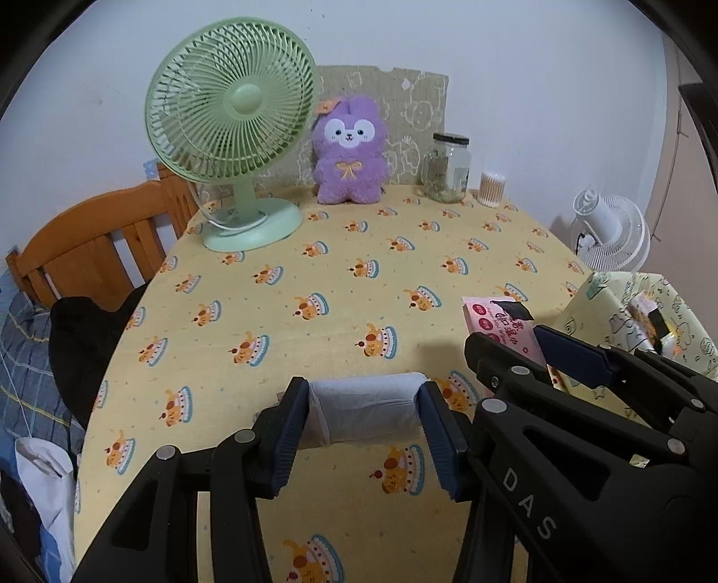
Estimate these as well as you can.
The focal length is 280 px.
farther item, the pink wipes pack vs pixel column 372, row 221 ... pixel column 372, row 221
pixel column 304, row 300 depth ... 28.7 cm
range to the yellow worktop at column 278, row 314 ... 26.9 cm
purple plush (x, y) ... column 350, row 153
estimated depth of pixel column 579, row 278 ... 33.2 cm
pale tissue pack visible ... 1
